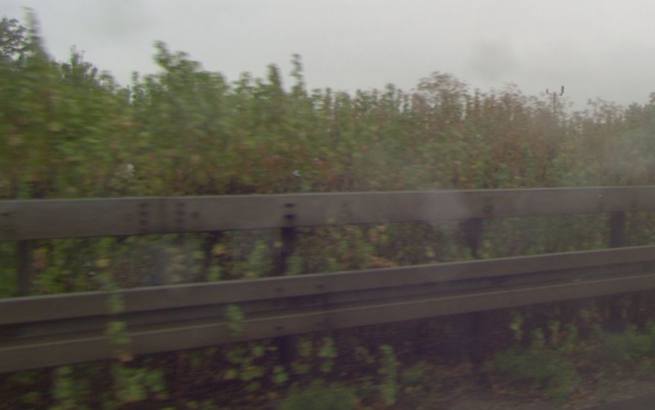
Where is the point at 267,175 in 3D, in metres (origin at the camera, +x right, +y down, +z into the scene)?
(-0.34, -0.17, 4.06)

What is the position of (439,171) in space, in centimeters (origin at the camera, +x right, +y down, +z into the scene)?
(75, -21, 447)

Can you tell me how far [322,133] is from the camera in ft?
13.7

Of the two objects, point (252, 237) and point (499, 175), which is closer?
point (252, 237)

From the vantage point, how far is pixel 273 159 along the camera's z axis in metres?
4.05

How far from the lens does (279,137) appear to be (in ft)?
12.8

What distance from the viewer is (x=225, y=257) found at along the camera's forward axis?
12.8 ft

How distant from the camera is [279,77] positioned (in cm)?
394

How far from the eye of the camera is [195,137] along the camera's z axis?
3.88m

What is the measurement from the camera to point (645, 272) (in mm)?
4692

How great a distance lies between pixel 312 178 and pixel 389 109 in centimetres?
67

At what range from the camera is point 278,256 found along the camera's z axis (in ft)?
12.5

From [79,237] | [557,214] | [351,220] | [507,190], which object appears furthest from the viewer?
[557,214]

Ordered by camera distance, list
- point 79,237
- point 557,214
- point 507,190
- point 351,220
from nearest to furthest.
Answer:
point 79,237, point 351,220, point 507,190, point 557,214

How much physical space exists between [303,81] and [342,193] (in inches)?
31.9

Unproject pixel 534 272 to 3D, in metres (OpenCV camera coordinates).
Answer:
(1.36, 0.44, 4.34)

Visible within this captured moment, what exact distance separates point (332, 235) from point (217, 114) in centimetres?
94

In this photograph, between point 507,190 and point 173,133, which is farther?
point 507,190

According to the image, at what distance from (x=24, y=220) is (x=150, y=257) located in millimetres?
602

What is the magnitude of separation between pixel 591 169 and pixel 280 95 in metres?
2.67

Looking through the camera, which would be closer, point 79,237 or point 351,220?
point 79,237

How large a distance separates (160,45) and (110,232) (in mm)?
966

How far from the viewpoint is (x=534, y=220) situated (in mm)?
4909
